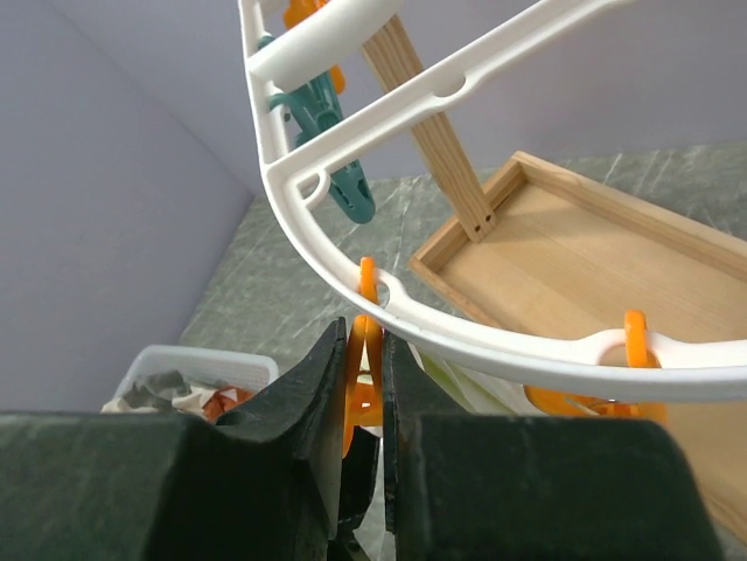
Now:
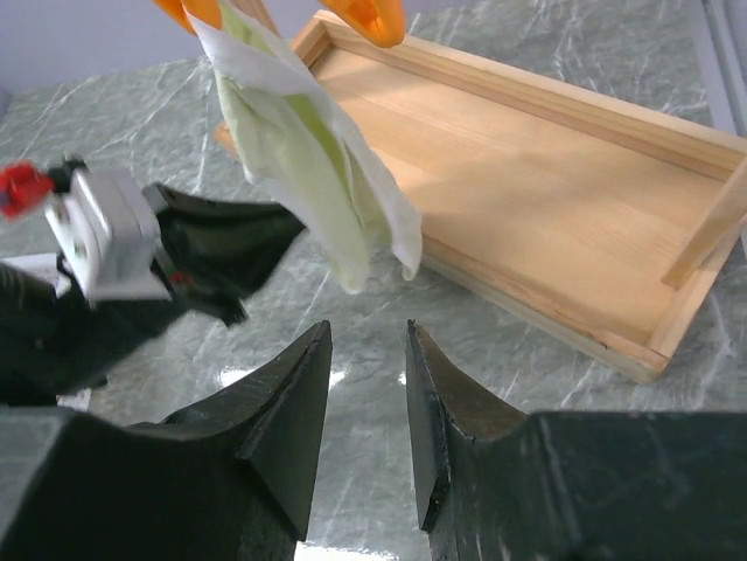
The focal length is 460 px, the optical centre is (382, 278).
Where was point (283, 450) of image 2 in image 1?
on the gripper
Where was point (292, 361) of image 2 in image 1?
on the gripper
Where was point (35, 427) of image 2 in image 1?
on the gripper
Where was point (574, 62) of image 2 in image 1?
out of view
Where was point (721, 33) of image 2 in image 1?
out of view
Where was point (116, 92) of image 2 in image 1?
[329, 203]
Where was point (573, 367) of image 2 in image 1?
out of view
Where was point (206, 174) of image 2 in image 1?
hidden
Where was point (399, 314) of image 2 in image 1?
hidden
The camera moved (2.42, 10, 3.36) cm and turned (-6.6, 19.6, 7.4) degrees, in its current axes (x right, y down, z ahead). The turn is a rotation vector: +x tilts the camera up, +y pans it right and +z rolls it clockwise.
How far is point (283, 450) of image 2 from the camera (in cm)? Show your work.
Same point in image 1: it moves with the camera, so can't triangulate
Depth ≈ 8.9 cm
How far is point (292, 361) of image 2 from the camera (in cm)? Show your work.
Same point in image 1: it moves with the camera, so can't triangulate
Depth ≈ 10.8 cm
